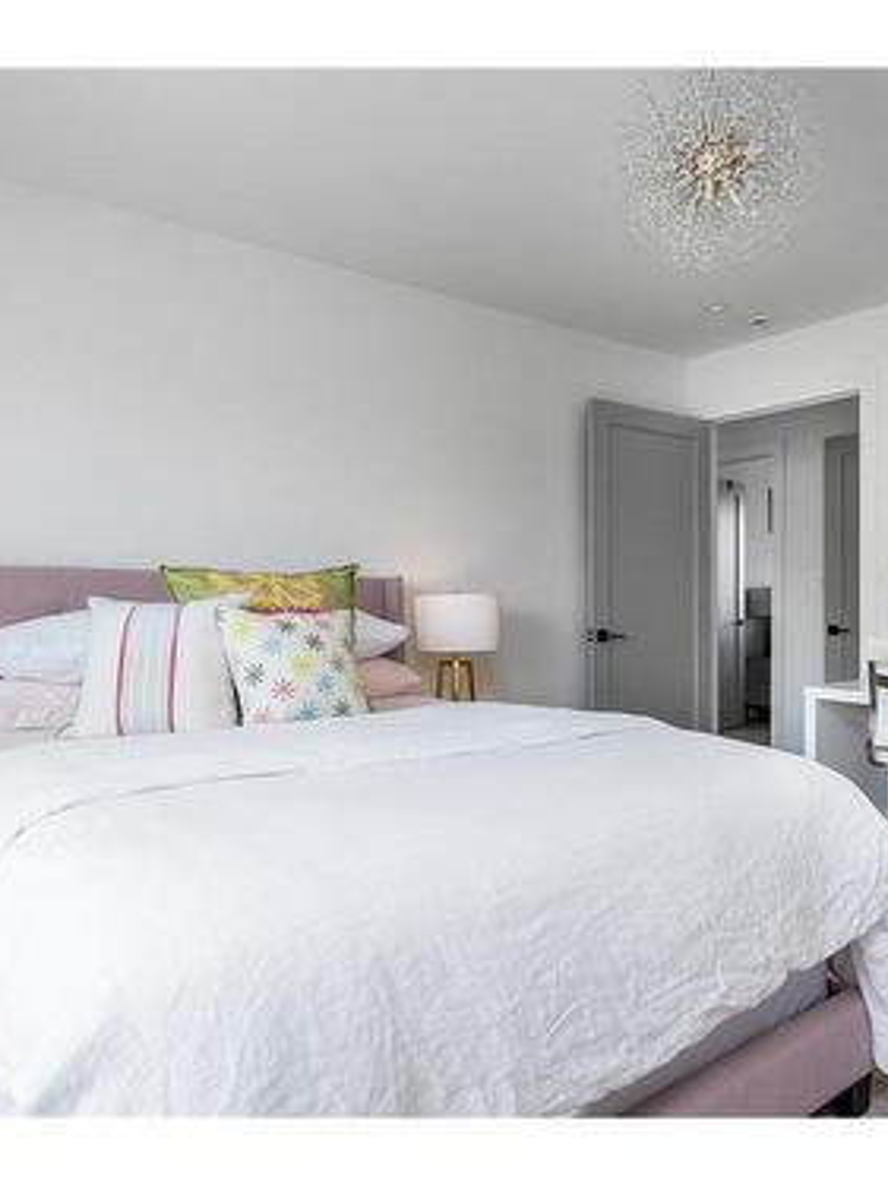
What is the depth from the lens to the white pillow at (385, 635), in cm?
313.1
